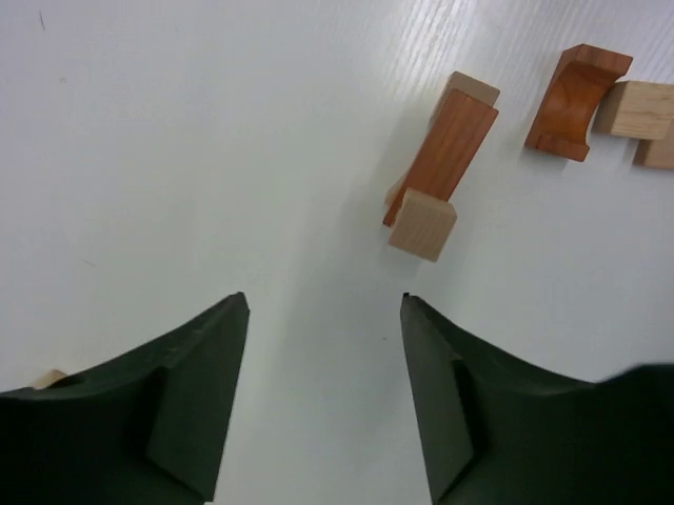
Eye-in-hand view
the reddish bar @ column 440, row 157 range from camera = 24.1 cm
the spot at pixel column 237, row 481 camera distance = 42.3 cm
range the reddish bar @ column 440, row 157 to the spot at pixel column 151, row 81 = 21.9 cm
nearest pick (the spot at pixel column 36, row 370, the spot at pixel column 177, row 133) = the spot at pixel column 177, row 133
nearer item, the spot at pixel column 98, row 385 vs the spot at pixel column 15, row 121 = the spot at pixel column 98, row 385
